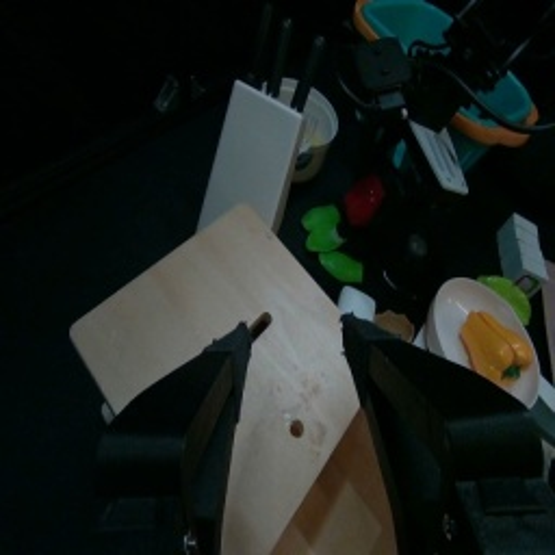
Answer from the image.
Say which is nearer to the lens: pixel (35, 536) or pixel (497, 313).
pixel (35, 536)

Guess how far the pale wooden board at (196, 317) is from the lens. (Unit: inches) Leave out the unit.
8.5

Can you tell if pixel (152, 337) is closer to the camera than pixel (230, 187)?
Yes

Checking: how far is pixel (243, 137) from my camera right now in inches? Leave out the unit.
12.8

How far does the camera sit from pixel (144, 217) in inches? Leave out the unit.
15.5

